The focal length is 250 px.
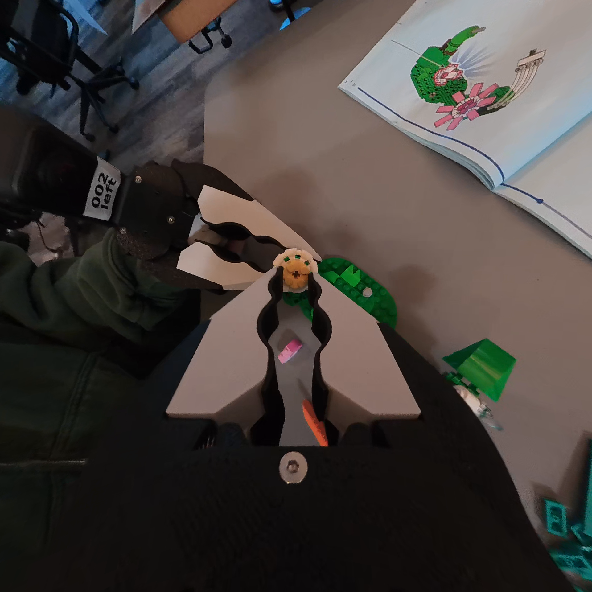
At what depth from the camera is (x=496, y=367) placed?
13.0cm

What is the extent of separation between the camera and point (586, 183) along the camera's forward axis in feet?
0.519

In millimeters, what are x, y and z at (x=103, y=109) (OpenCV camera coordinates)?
(-1724, -1669, 2224)

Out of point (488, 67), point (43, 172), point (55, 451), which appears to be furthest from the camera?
point (55, 451)

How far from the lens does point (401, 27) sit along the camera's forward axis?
0.243 metres

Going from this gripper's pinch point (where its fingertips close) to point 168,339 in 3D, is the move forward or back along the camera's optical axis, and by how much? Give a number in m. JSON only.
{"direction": "forward", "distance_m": 0.177}

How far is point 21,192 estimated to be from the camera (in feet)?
0.382

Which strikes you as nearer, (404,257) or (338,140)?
(404,257)

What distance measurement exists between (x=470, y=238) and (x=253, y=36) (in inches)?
79.34

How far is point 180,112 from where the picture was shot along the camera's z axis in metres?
1.677

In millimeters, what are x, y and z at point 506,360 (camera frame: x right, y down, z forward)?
(111, 34, 132)

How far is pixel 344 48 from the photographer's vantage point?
0.272m

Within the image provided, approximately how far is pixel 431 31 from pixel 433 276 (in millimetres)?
231

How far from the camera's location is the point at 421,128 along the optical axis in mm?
212

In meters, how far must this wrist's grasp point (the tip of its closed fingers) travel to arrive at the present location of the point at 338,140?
0.183

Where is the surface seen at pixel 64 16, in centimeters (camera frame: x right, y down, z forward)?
(-164.0, -197.9, 176.0)

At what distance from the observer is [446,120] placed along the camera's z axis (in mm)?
201

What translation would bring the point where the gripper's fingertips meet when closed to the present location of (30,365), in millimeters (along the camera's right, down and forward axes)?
(-265, 83, 95)

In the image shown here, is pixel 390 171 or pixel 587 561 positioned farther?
pixel 390 171

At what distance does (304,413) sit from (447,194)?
0.696 ft

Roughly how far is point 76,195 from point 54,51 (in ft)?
8.730

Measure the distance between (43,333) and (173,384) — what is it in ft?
1.045

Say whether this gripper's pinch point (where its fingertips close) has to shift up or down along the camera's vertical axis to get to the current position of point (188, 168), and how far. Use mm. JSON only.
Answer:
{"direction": "up", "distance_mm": 81}

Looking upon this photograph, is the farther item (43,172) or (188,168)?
(188,168)

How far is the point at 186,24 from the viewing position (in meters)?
0.315

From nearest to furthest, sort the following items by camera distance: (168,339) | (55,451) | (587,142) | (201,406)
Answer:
(201,406) < (587,142) < (55,451) < (168,339)

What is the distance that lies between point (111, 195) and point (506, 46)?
32.2 centimetres
